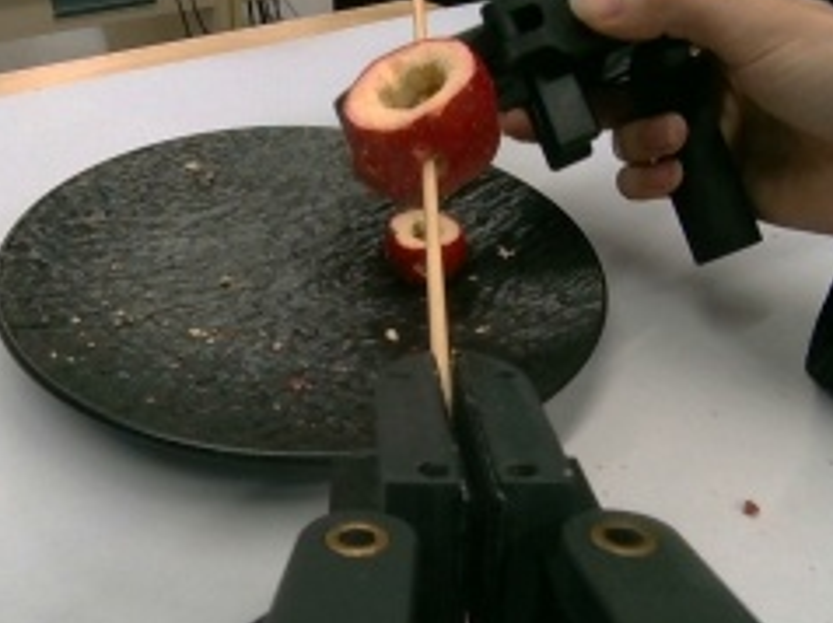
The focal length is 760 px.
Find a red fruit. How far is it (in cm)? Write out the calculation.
Location: (414, 110)
Edge pixels: (350, 159), (490, 88)
Size in pixels = sqrt((490 - 350)**2 + (159 - 88)**2) = 157 px
Real size ~ 4.1 cm
Depth = focal length * real size / size in pixels = 760 * 4.1 / 157 = 19.8 cm
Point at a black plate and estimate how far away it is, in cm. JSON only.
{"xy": [204, 309], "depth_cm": 25.9}
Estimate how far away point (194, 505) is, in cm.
20.7
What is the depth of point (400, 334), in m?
0.257
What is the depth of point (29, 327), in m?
0.227
